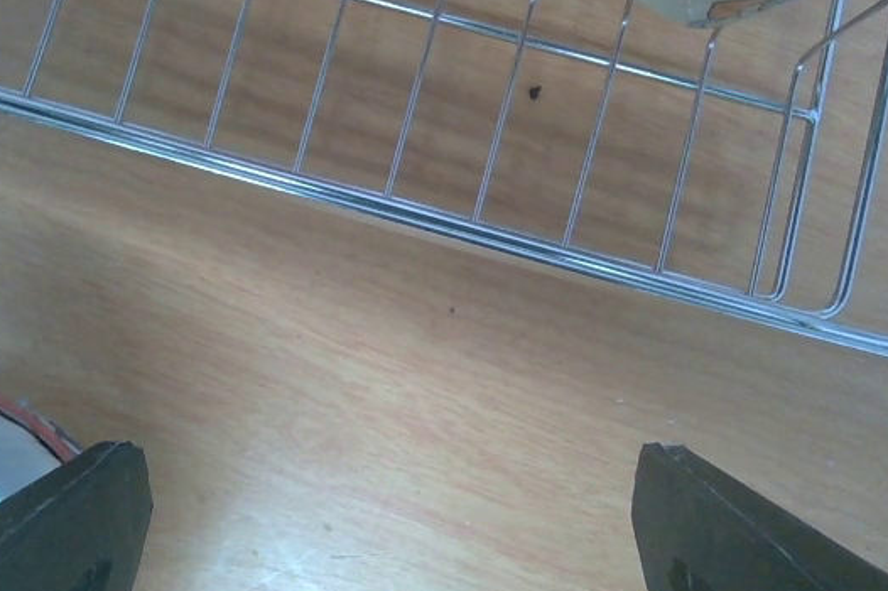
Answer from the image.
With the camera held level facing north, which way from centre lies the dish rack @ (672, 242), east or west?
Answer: east
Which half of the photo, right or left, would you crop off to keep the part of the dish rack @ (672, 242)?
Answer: left
